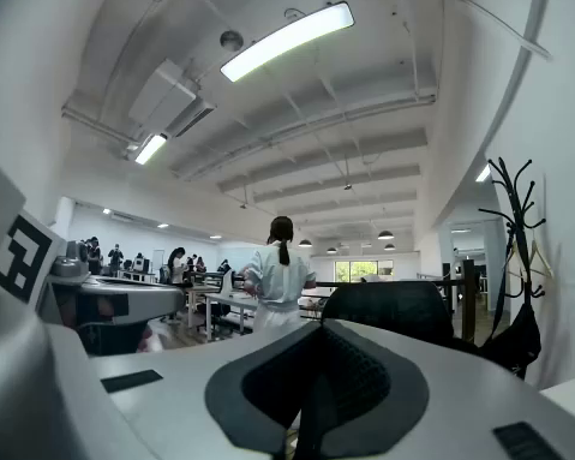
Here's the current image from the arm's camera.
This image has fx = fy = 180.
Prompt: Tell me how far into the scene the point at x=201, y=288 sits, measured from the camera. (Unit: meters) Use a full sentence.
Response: From where the picture was taken, the point at x=201, y=288 is about 3.41 metres away.

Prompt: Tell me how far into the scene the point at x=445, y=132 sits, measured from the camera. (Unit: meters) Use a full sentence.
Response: Seen from the camera, the point at x=445, y=132 lies at a depth of 1.60 metres.

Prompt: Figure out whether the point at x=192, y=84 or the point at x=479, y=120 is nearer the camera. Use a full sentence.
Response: From the camera's viewpoint, the closer of the point at x=479, y=120 and the point at x=192, y=84 is the point at x=479, y=120.

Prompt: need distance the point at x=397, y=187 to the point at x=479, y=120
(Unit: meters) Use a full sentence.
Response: Measured in 3D, the distance from the point at x=397, y=187 to the point at x=479, y=120 is 3.96 metres.

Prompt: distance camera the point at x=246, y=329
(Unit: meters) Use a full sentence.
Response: From where the picture was taken, the point at x=246, y=329 is about 3.24 metres away.

